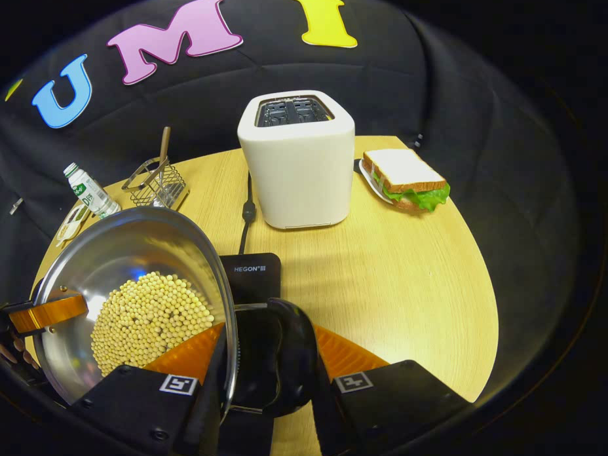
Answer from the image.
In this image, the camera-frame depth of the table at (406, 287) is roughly 23.2 centimetres.
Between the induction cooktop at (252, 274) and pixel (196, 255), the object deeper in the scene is the induction cooktop at (252, 274).
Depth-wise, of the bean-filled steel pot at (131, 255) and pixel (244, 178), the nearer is the bean-filled steel pot at (131, 255).
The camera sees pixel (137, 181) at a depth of 45.0 centimetres.
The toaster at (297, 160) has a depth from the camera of 19.8 centimetres.
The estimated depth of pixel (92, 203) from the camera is 29.6 centimetres.
